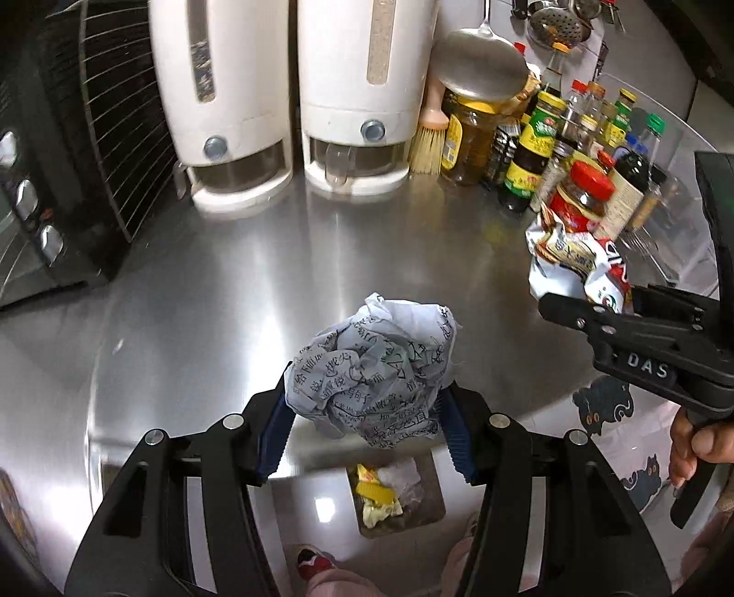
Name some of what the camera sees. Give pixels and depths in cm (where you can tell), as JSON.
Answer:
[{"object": "wrapper", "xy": [573, 271], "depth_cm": 14.0}, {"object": "brush", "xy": [429, 137], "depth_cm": 35.0}, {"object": "bin", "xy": [436, 510], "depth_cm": 52.6}, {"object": "wire rack", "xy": [128, 115]}, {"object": "steel counter", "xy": [229, 285], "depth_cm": 24.9}]

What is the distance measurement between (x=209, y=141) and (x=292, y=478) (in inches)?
12.45

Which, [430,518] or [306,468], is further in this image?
[430,518]

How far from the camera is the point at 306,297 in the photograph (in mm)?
247

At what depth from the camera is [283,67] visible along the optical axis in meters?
0.232

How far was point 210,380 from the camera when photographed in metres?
0.191

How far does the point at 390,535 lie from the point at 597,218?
29.69 inches

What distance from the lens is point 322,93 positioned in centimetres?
24.6

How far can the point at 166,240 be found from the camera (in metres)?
0.282

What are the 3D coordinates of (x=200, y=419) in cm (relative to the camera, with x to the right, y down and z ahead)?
(-12.5, 9.3, 17.1)

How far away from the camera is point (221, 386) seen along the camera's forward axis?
190mm

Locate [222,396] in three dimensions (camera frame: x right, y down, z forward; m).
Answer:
(-0.110, 0.076, 0.185)

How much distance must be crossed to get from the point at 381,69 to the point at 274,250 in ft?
0.722

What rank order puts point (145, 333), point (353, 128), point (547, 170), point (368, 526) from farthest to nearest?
point (368, 526) > point (547, 170) > point (353, 128) > point (145, 333)

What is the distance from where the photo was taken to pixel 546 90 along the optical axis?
31.2 cm

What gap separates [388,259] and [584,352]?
0.232 metres

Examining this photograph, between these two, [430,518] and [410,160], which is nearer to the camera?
[410,160]

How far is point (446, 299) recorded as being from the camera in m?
0.255
